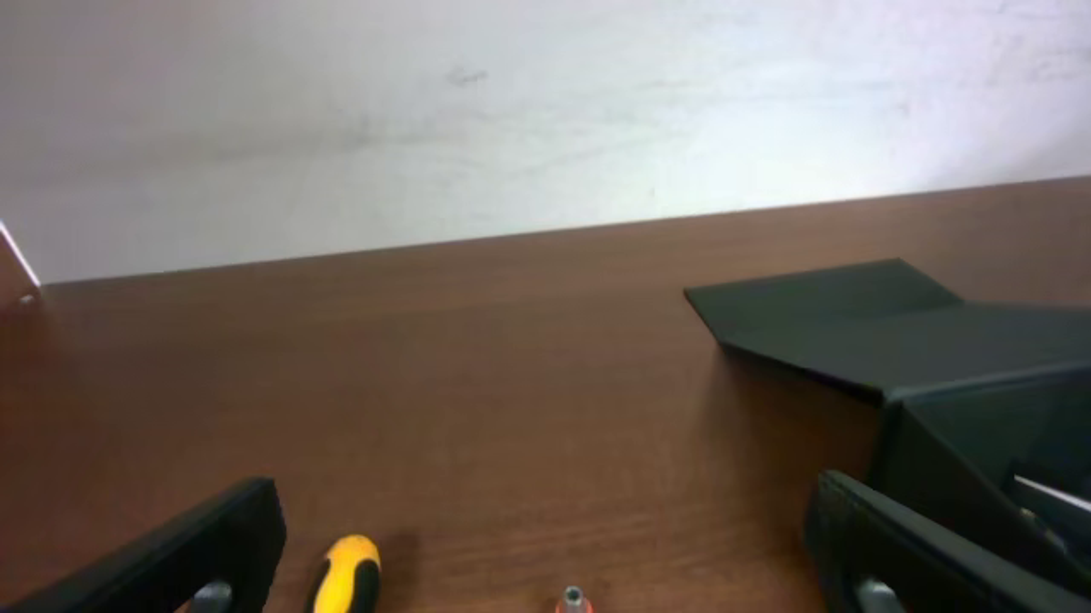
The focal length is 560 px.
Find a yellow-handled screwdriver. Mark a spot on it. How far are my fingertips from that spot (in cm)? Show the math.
Where the fingertips would meet: pixel (542, 503), depth ~ 9.5 cm
Yellow-handled screwdriver: pixel (338, 578), depth ~ 23.6 cm
Ahead = object depth - fingertip depth = 23.6 - 9.5 = 14.1 cm
Right of the fingertips ~ -8.9 cm
Down from the fingertips ~ 8.2 cm
Total distance = sqrt(ahead**2 + right**2 + down**2) = sqrt(14.1**2 + (-8.9)**2 + 8.2**2) = 18.6 cm
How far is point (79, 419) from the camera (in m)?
0.398
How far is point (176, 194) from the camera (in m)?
0.582
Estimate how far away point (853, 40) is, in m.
0.557
